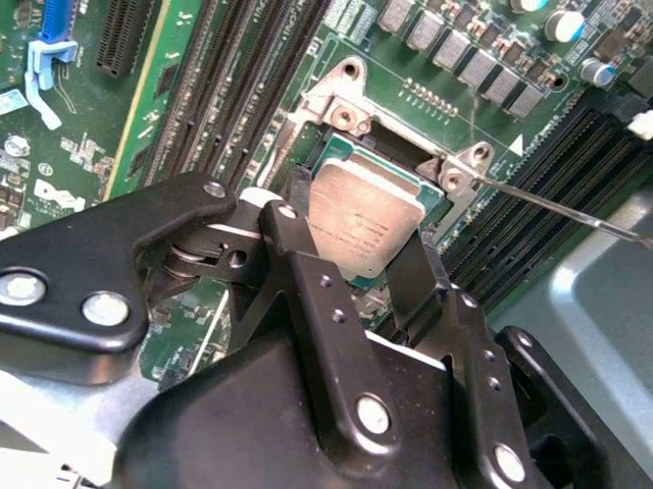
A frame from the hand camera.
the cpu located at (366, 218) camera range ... 6 in
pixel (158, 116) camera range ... 5 in
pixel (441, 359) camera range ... 4 in
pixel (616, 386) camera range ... 5 in
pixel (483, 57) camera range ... 5 in
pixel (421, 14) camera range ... 5 in
